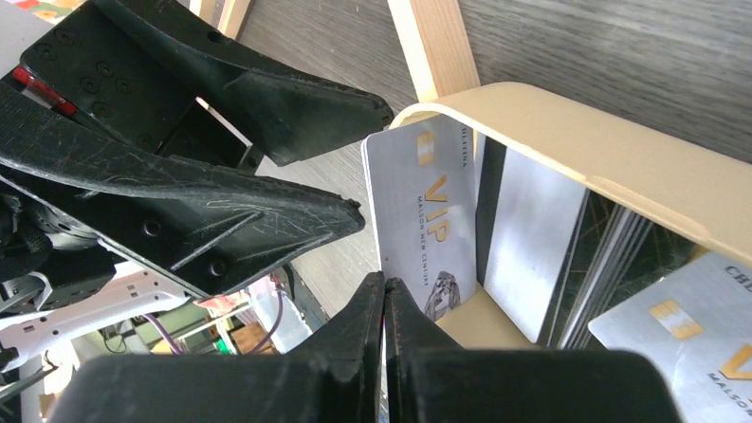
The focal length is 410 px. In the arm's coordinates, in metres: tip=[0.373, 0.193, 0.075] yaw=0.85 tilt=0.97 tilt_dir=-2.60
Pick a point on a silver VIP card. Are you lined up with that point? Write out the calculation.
Silver VIP card: pixel (419, 213)
Where the gripper would land, going straight down: (433, 258)
Error right in the image: about -0.006 m
Error up in the image: about 0.019 m
Image right, in the arm's axes = (cos(yaw), sin(yaw)) = (cos(0.85), sin(0.85)) = (0.660, 0.751)
Image up, in the arm's axes = (-sin(yaw), cos(yaw)) = (-0.751, 0.660)
Move = error right * image right + error up * image up = -0.006 * (0.660, 0.751) + 0.019 * (-0.751, 0.660) = (-0.018, 0.008) m
New position = tip + move = (0.373, 0.193) + (-0.018, 0.008) = (0.355, 0.201) m
Distance to move = sqrt((-0.018)^2 + 0.008^2) = 0.01970 m
Lined up (within 0.02 m)? 0.01970 < 0.02, so yes
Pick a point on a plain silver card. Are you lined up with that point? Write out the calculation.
Plain silver card: pixel (531, 247)
Where the gripper would land, going straight down: (433, 258)
Error right in the image: about 0.026 m
Error up in the image: about 0.012 m
Image right, in the arm's axes = (cos(yaw), sin(yaw)) = (cos(0.85), sin(0.85)) = (0.660, 0.751)
Image up, in the arm's axes = (-sin(yaw), cos(yaw)) = (-0.751, 0.660)
Move = error right * image right + error up * image up = 0.026 * (0.660, 0.751) + 0.012 * (-0.751, 0.660) = (0.008, 0.027) m
New position = tip + move = (0.373, 0.193) + (0.008, 0.027) = (0.381, 0.220) m
Distance to move = sqrt(0.008^2 + 0.027^2) = 0.028 m
Lined up (within 0.02 m)? 0.028 >= 0.02, so no
